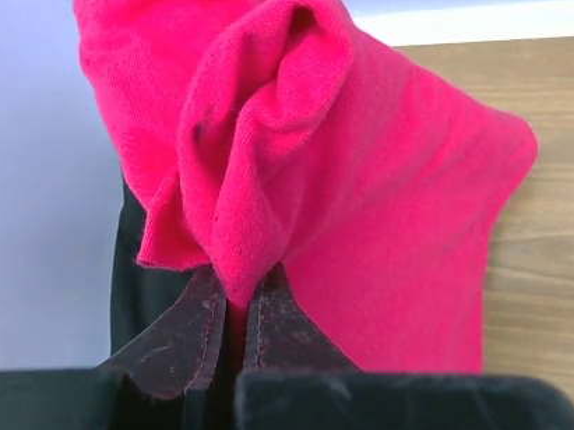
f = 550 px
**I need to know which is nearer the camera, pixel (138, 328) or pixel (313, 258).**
pixel (313, 258)

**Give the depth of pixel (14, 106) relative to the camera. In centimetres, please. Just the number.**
38.3

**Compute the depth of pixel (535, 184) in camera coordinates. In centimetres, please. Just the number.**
34.5

